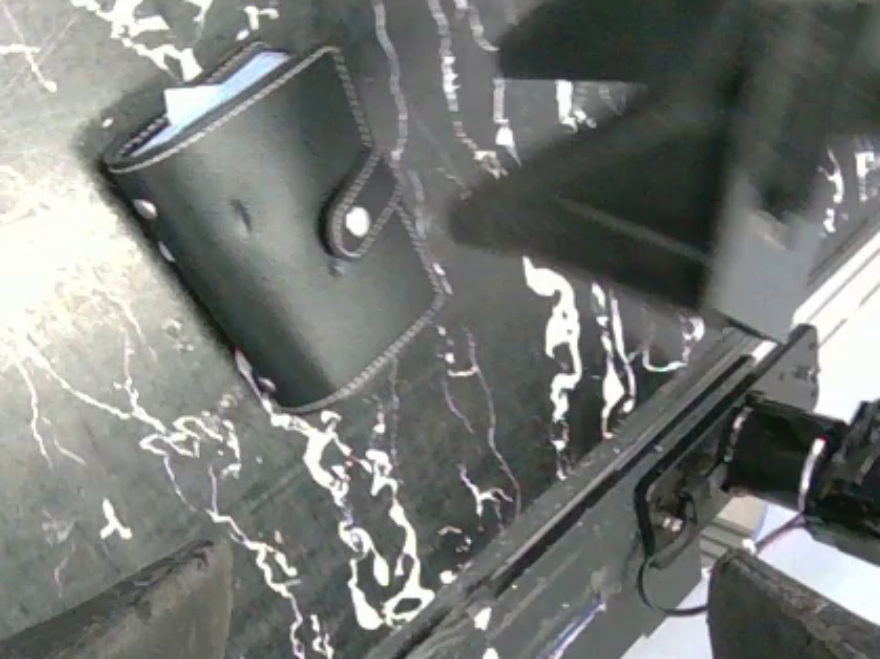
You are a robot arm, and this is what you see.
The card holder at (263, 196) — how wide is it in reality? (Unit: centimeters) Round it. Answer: About 8 cm.
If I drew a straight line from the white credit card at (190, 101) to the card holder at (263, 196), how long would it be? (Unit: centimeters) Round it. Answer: About 4 cm.
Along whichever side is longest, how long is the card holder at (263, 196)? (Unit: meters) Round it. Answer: About 0.11 m.
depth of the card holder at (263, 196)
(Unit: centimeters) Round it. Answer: About 27 cm.
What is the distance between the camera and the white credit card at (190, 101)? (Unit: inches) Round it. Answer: About 11 in.
